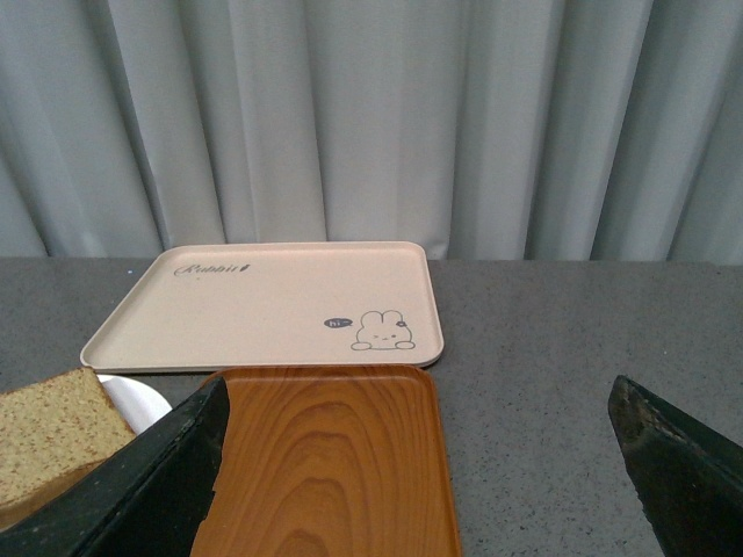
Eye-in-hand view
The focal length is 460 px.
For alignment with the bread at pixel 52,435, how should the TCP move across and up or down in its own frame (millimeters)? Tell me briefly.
Move 235 millimeters left and 186 millimeters down.
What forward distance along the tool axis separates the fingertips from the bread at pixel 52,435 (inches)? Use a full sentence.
Along where the gripper points, the separation between its tips and the bread at pixel 52,435 is 5.9 inches.
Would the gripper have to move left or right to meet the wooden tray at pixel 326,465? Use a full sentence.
Compared with the jaws, the wooden tray at pixel 326,465 is off to the left.
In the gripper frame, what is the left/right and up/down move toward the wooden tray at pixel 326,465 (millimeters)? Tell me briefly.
It's 45 millimeters left and 238 millimeters down.
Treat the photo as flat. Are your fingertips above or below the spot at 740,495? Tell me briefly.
In the photo, the fingertips are above the spot at 740,495.
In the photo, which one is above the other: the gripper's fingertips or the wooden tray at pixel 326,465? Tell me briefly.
The gripper's fingertips appear above the wooden tray at pixel 326,465 in the photo.
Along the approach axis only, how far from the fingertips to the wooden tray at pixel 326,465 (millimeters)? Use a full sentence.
The forward offset of the wooden tray at pixel 326,465 from the gripper's fingertips along the gripper's axis is 168 millimeters.
